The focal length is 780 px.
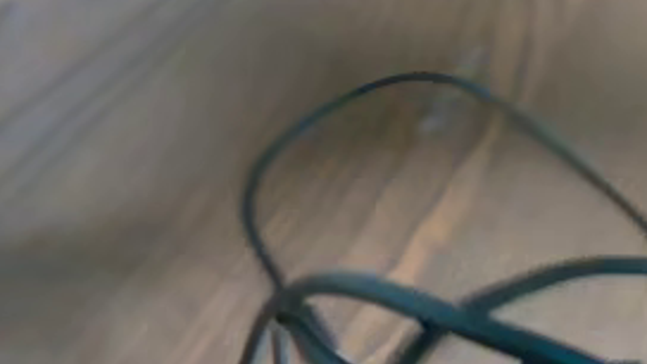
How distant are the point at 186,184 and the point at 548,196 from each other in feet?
0.65

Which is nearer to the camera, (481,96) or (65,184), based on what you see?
(65,184)

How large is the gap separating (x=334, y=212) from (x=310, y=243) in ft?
0.07

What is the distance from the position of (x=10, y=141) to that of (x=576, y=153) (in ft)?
1.01

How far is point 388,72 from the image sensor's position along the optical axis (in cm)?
46.7

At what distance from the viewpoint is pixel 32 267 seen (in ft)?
1.28

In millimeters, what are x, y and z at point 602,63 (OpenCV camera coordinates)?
(184, -79, 486)

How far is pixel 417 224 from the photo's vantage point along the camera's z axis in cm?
41.6

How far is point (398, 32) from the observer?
1.584 feet

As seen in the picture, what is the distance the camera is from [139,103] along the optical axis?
1.447ft

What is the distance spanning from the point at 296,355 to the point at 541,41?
26.0 cm

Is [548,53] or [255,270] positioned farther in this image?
[548,53]

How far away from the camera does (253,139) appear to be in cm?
43.5

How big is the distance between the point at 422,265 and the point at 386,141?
0.08 metres

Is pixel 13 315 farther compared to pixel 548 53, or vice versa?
pixel 548 53

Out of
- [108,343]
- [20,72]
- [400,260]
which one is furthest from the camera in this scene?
[20,72]

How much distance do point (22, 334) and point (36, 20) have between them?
184 mm

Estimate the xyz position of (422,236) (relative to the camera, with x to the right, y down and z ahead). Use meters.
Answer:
(0.054, 0.029, 0.413)

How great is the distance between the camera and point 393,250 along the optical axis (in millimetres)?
406

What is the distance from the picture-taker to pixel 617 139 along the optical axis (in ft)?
1.50

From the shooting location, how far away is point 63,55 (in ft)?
1.49

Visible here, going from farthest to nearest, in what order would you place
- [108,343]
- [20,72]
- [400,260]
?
[20,72]
[400,260]
[108,343]

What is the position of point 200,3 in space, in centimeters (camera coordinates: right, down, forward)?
(-7.1, -10.8, 48.1)
